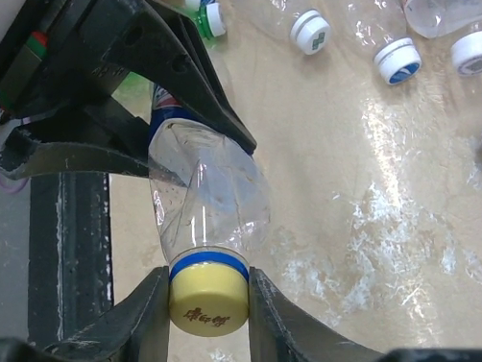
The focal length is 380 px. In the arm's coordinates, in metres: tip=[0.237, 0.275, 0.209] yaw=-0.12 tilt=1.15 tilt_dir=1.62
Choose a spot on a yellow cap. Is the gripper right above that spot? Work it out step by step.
Yellow cap: at (209, 292)
Going straight down, the gripper lands at: (210, 276)
Gap right in the image ≈ 0.008 m
Gap up in the image ≈ -0.007 m
Image right, in the arm's axes = (cos(yaw), sin(yaw)) = (cos(-0.12), sin(-0.12)) = (0.993, -0.120)
Image up, in the arm's axes = (-sin(yaw), cos(yaw)) = (0.120, 0.993)
Move = gap right * image right + gap up * image up = 0.008 * (0.993, -0.120) + (-0.007) * (0.120, 0.993) = (0.007, -0.008) m
New position = tip + move = (0.237, 0.275) + (0.007, -0.008) = (0.244, 0.267) m
Length of the move = sqrt(0.007^2 + (-0.008)^2) = 0.011 m
Lined up (within 0.02 m)? 0.011 < 0.02, so yes
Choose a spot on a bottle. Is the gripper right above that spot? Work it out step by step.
Bottle: at (209, 187)
Going straight down, the gripper lands at: (210, 276)
Gap right in the image ≈ 0.002 m
Gap up in the image ≈ 0.035 m
Image right, in the arm's axes = (cos(yaw), sin(yaw)) = (cos(-0.12), sin(-0.12)) = (0.993, -0.120)
Image up, in the arm's axes = (-sin(yaw), cos(yaw)) = (0.120, 0.993)
Move = gap right * image right + gap up * image up = 0.002 * (0.993, -0.120) + 0.035 * (0.120, 0.993) = (0.006, 0.035) m
New position = tip + move = (0.237, 0.275) + (0.006, 0.035) = (0.243, 0.310) m
Length of the move = sqrt(0.006^2 + 0.035^2) = 0.036 m
Lined up (within 0.02 m)? 0.036 >= 0.02, so no
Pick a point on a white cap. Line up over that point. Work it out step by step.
White cap: at (478, 52)
Going straight down, the gripper lands at: (210, 276)
Gap right in the image ≈ 0.147 m
Gap up in the image ≈ 0.166 m
Image right, in the arm's axes = (cos(yaw), sin(yaw)) = (cos(-0.12), sin(-0.12)) = (0.993, -0.120)
Image up, in the arm's axes = (-sin(yaw), cos(yaw)) = (0.120, 0.993)
Move = gap right * image right + gap up * image up = 0.147 * (0.993, -0.120) + 0.166 * (0.120, 0.993) = (0.166, 0.147) m
New position = tip + move = (0.237, 0.275) + (0.166, 0.147) = (0.403, 0.422) m
Length of the move = sqrt(0.166^2 + 0.147^2) = 0.222 m
Lined up already (within 0.02 m)? 0.222 >= 0.02, so no
